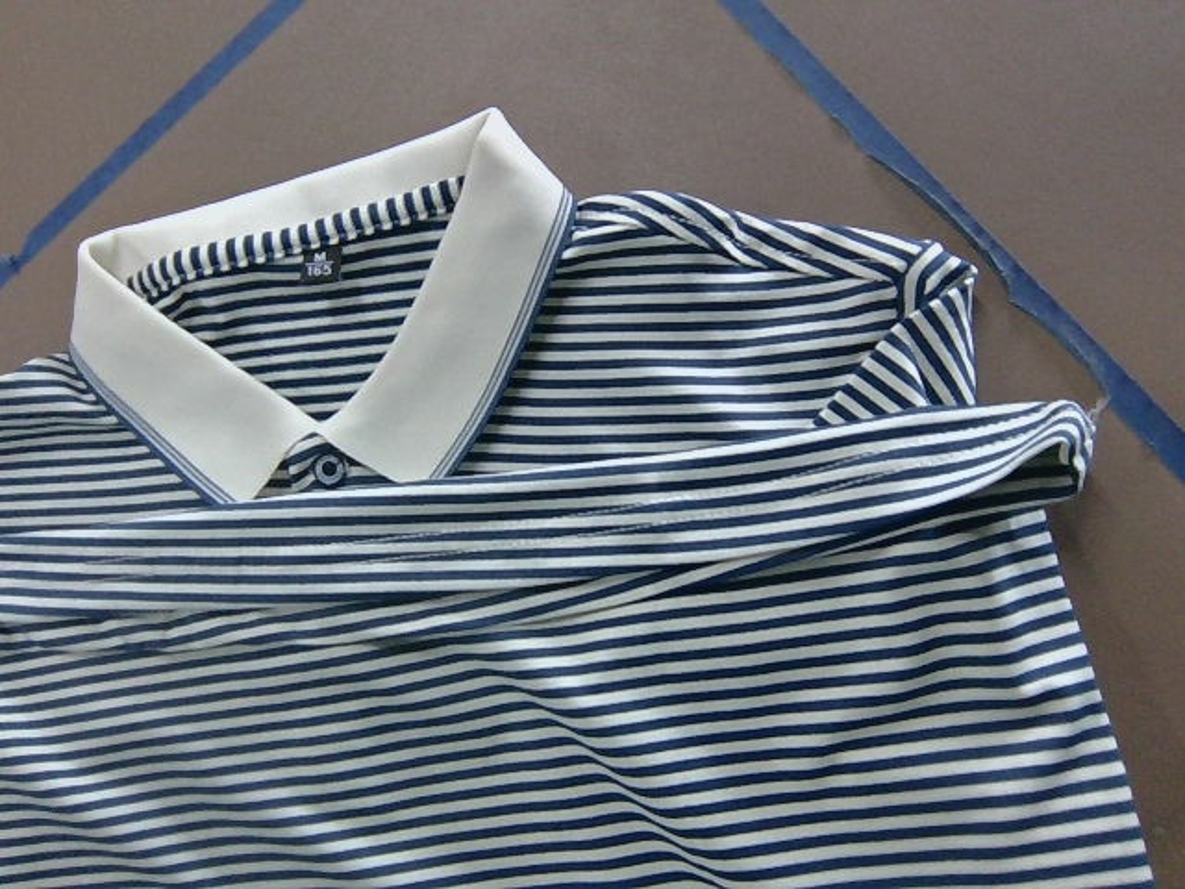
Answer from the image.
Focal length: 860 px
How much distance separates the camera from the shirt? 10.8 inches.
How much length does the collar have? 6.6 inches, roughly.
